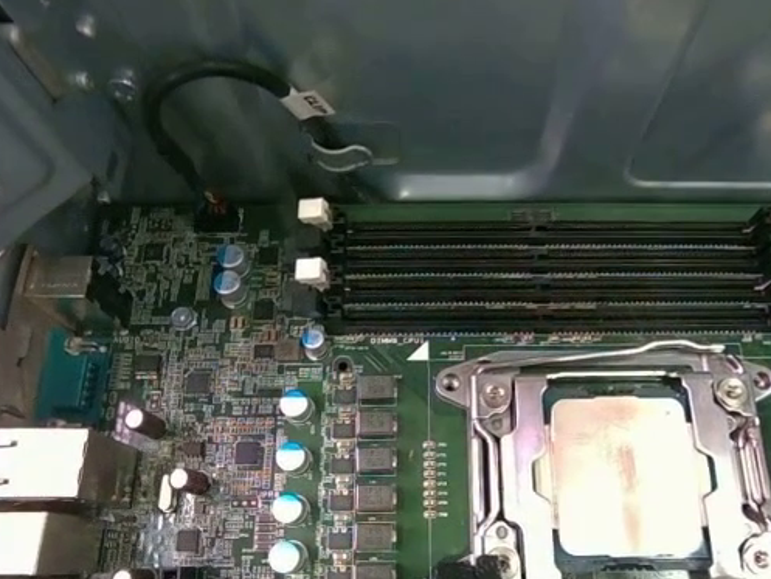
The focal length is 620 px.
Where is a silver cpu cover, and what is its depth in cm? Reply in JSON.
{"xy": [624, 505], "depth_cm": 16.5}
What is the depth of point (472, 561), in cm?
16.2
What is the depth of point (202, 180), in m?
0.182
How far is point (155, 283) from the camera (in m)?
0.193
